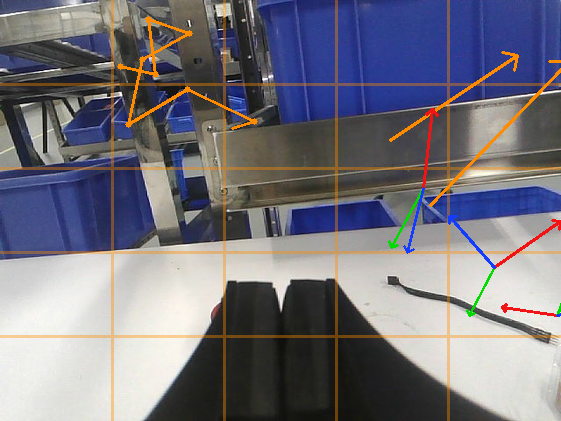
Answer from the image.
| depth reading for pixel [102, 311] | 0.51 m |
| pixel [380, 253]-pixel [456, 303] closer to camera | pixel [456, 303] |
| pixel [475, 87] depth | 0.50 m |
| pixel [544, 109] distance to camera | 0.50 m |
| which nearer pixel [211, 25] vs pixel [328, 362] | pixel [328, 362] |
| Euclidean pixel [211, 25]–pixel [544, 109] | 0.44 m |
